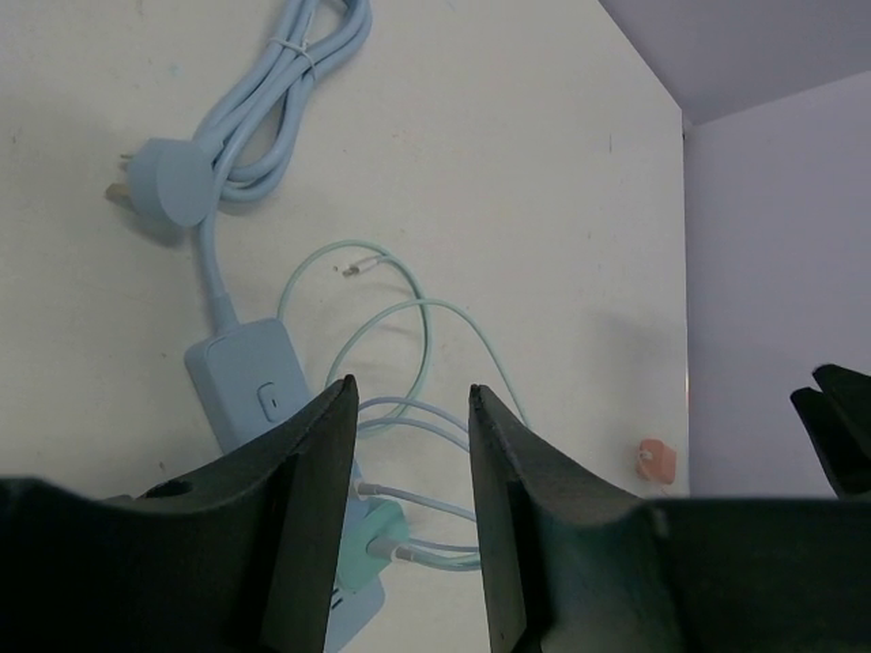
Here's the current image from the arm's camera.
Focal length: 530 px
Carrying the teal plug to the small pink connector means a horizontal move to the right in the frame.
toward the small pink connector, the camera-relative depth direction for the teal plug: farther
